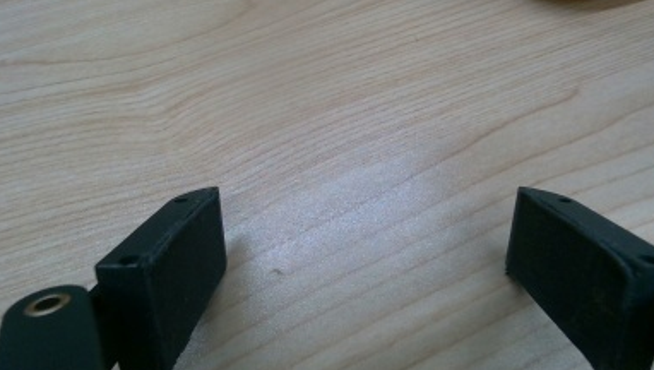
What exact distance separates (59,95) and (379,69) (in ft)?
0.39

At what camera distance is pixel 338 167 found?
12.2 cm

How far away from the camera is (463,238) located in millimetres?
111

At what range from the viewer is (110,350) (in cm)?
6.2

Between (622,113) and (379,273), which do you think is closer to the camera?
(379,273)

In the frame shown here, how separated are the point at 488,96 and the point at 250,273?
0.10 metres

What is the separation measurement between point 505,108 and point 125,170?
0.436 feet

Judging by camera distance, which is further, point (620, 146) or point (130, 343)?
point (620, 146)

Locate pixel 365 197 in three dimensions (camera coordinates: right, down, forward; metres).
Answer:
(0.012, 0.004, 0.117)

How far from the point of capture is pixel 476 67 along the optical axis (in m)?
0.14

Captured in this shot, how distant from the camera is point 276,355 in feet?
0.32

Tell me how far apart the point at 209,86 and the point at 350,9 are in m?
0.07

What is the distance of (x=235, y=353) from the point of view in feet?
0.32

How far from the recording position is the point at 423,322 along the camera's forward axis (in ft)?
0.33

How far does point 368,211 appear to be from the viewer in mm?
115

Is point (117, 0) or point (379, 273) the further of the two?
point (117, 0)

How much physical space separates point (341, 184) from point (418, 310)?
4.4 centimetres

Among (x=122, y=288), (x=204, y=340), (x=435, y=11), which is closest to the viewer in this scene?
(x=122, y=288)

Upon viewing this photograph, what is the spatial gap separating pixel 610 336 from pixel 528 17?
0.449 feet

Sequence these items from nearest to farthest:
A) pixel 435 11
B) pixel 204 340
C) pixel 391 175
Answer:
1. pixel 204 340
2. pixel 391 175
3. pixel 435 11

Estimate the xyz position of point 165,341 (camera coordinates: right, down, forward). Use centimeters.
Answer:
(-2.8, 2.7, 6.3)

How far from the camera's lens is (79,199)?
0.388 ft

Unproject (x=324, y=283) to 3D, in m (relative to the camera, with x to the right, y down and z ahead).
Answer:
(-0.001, 0.028, 0.106)
